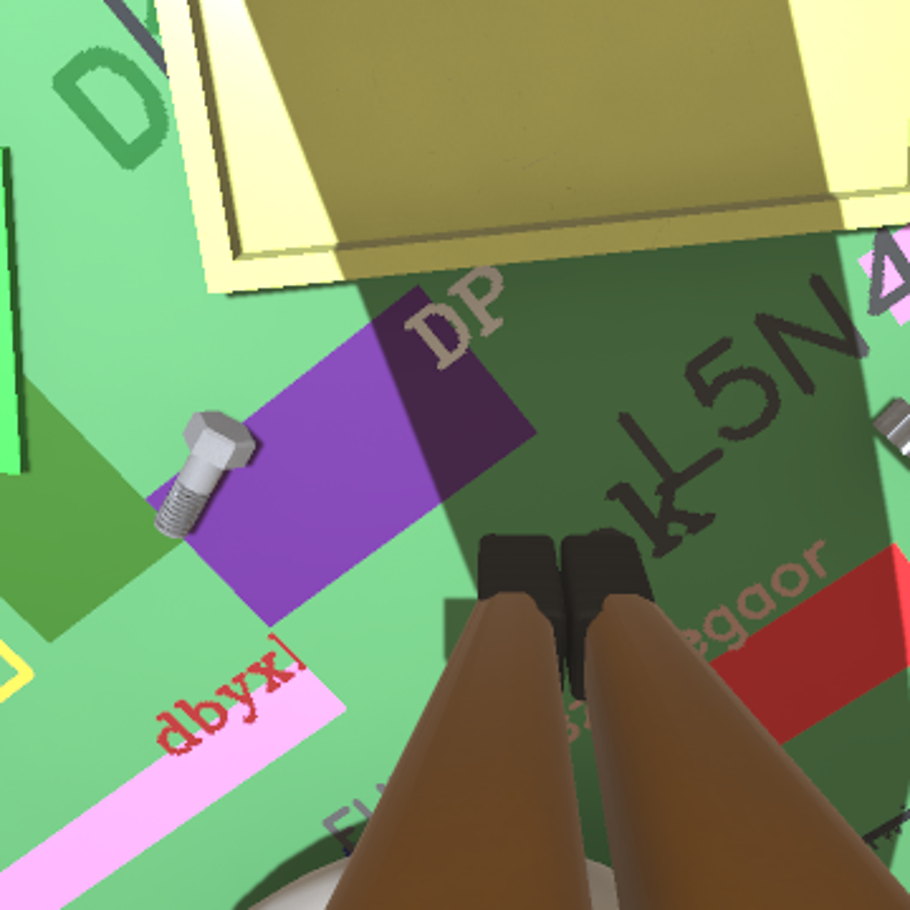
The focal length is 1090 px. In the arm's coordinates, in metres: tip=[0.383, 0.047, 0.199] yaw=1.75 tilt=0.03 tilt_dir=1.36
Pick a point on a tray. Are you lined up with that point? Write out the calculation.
Tray: pixel (552, 127)
Where the gripper would land: (500, 292)
Gap right in the picture ≈ 0.011 m
Gap up in the picture ≈ 0.041 m
Picture right, in the arm's axes = (cos(yaw), sin(yaw)) = (cos(1.75), sin(1.75)) = (-0.178, 0.984)
Picture up, in the arm's axes = (-sin(yaw), cos(yaw)) = (-0.984, -0.178)
Move = gap right × picture right + gap up × picture up = 0.011 × (-0.178, 0.984) + 0.041 × (-0.984, -0.178) = (-0.042, 0.004) m
New position = tip + move = (0.383, 0.047) + (-0.042, 0.004) = (0.341, 0.051) m
Distance to move = √((-0.042)² + 0.004²) = 0.042 m
Lined up (within 0.02 m)? 0.042 ≥ 0.02, so no
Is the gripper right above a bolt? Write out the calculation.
Bolt: pixel (203, 468)
Where the gripper would land: (500, 292)
Gap right in the picture ≈ -0.077 m
Gap up in the picture ≈ -0.044 m
Picture right, in the arm's axes = (cos(yaw), sin(yaw)) = (cos(1.75), sin(1.75)) = (-0.178, 0.984)
Picture up, in the arm's axes = (-sin(yaw), cos(yaw)) = (-0.984, -0.178)
Move = gap right × picture right + gap up × picture up = -0.077 × (-0.178, 0.984) + (-0.044) × (-0.984, -0.178) = (0.057, -0.068) m
New position = tip + move = (0.383, 0.047) + (0.057, -0.068) = (0.440, -0.021) m
Distance to move = √(0.057² + (-0.068)²) = 0.089 m
Lined up (within 0.02 m)? 0.089 ≥ 0.02, so no
